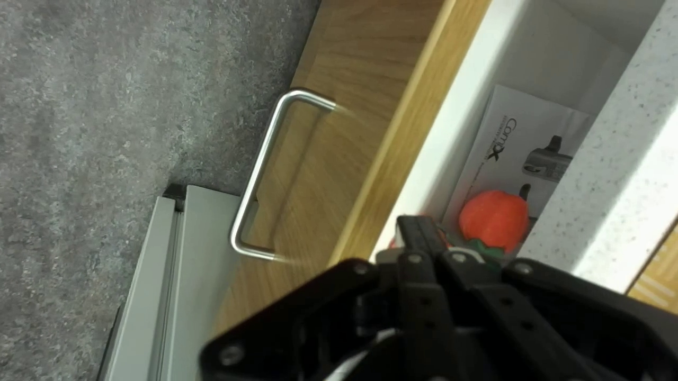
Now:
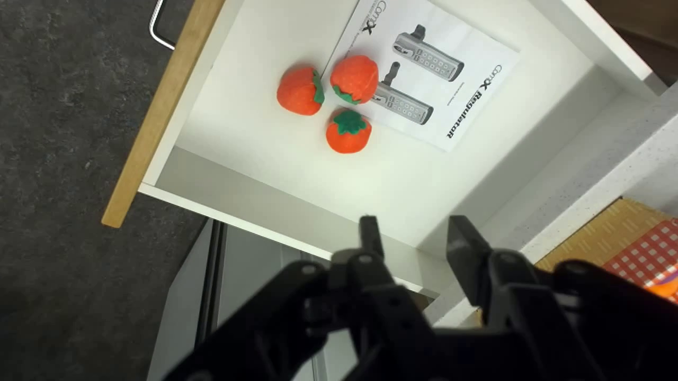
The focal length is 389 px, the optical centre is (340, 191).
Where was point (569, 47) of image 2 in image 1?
out of view
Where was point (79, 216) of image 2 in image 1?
out of view
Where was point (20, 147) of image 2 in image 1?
out of view
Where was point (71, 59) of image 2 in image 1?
out of view
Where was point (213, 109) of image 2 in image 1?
out of view
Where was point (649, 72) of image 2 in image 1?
out of view
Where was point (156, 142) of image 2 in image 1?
out of view
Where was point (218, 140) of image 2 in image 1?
out of view
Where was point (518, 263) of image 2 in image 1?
on the gripper
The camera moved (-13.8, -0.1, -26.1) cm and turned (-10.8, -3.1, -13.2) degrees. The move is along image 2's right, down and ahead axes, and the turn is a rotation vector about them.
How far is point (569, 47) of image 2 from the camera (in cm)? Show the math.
Same point in image 1: out of view, so can't triangulate
Estimated depth ≈ 47.3 cm
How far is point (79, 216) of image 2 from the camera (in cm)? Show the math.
Same point in image 1: out of view, so can't triangulate
Estimated depth ≈ 136.0 cm
